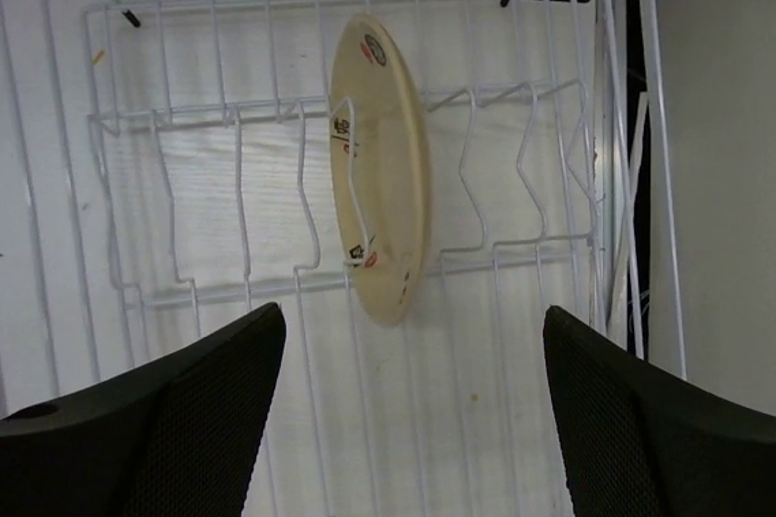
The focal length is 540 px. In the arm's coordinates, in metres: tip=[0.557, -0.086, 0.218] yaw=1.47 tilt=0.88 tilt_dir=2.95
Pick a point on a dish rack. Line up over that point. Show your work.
Dish rack: pixel (168, 51)
Spot straight below the gripper: (402, 292)
Gap right in the image ≈ -0.142 m
Gap up in the image ≈ 0.140 m
Image right, in the arm's axes = (cos(yaw), sin(yaw)) = (cos(1.47), sin(1.47)) = (0.101, 0.995)
Image up, in the arm's axes = (-sin(yaw), cos(yaw)) = (-0.995, 0.101)
Move = gap right × image right + gap up × image up = -0.142 × (0.101, 0.995) + 0.140 × (-0.995, 0.101) = (-0.154, -0.127) m
Goal = tip + move = (0.557, -0.086) + (-0.154, -0.127) = (0.403, -0.213) m
Length of the move = √((-0.154)² + (-0.127)²) = 0.200 m
Lined up already (within 0.02 m)? 0.200 ≥ 0.02, so no
